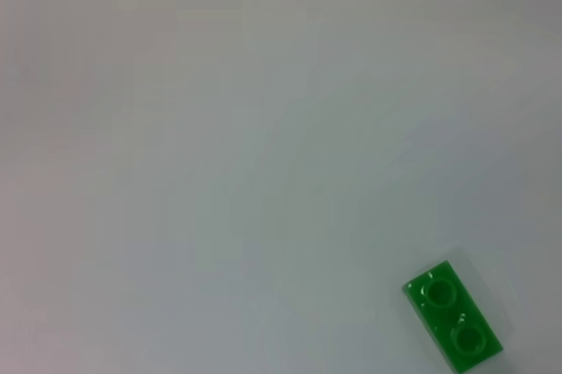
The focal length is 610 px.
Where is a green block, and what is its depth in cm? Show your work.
Location: (445, 307)
Edge pixels: (424, 273), (479, 362)
Size in pixels = √((479 - 424)² + (362 - 273)²) = 105 px
Actual size ≈ 3.1 cm
Depth = focal length · actual size / size in pixels = 610 · 3.1 / 105 = 18.0 cm
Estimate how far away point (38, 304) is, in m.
0.20
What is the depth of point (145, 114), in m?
0.21
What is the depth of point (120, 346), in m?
0.20
